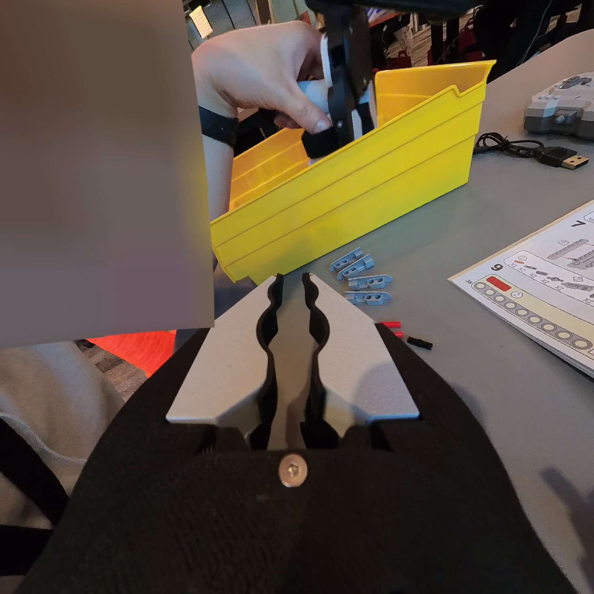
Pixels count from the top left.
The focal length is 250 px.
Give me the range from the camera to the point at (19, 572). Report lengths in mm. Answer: Approximately 142 millimeters
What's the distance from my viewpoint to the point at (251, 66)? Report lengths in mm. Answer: Approximately 210 millimeters
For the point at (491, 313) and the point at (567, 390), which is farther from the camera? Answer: The point at (491, 313)
